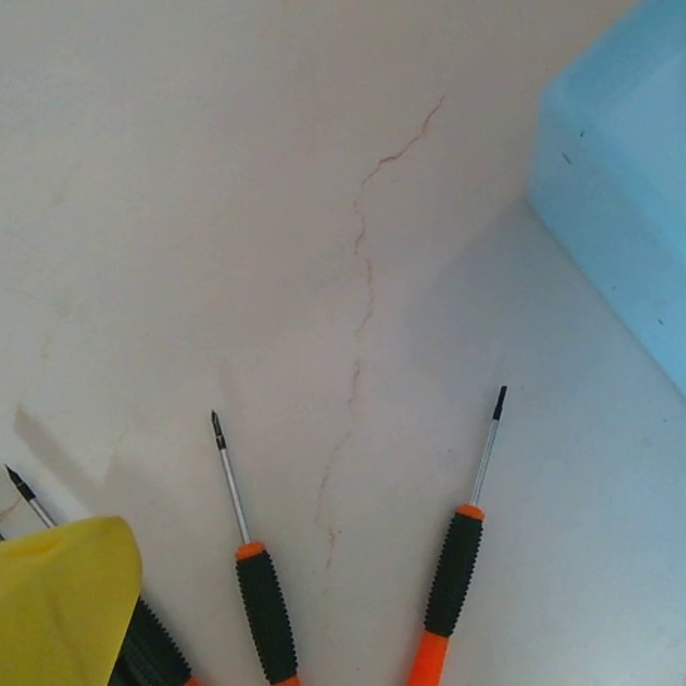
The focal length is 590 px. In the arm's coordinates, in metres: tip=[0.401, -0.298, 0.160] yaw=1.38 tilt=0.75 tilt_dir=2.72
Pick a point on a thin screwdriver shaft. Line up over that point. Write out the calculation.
Thin screwdriver shaft: at (497, 413)
Where the gripper would land: (355, 517)
Error right in the image ≈ 0.057 m
Error up in the image ≈ 0.039 m
Image right, in the arm's axes = (cos(yaw), sin(yaw)) = (cos(1.38), sin(1.38)) = (0.190, 0.982)
Image up, in the arm's axes = (-sin(yaw), cos(yaw)) = (-0.982, 0.190)
Move = error right × image right + error up × image up = 0.057 × (0.190, 0.982) + 0.039 × (-0.982, 0.190) = (-0.027, 0.063) m
Goal = tip + move = (0.401, -0.298) + (-0.027, 0.063) = (0.374, -0.235) m
Length of the move = √((-0.027)² + 0.063²) = 0.069 m
Lined up before moving (within 0.02 m)? 0.069 ≥ 0.02, so no
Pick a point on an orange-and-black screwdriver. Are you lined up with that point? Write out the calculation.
Orange-and-black screwdriver: at (460, 548)
Where the gripper would land: (355, 517)
Error right in the image ≈ 0.038 m
Error up in the image ≈ -0.012 m
Image right, in the arm's axes = (cos(yaw), sin(yaw)) = (cos(1.38), sin(1.38)) = (0.190, 0.982)
Image up, in the arm's axes = (-sin(yaw), cos(yaw)) = (-0.982, 0.190)
Move = error right × image right + error up × image up = 0.038 × (0.190, 0.982) + (-0.012) × (-0.982, 0.190) = (0.019, 0.035) m
Goal = tip + move = (0.401, -0.298) + (0.019, 0.035) = (0.420, -0.263) m
Length of the move = √(0.019² + 0.035²) = 0.040 m
Lined up (within 0.02 m)? 0.040 ≥ 0.02, so no
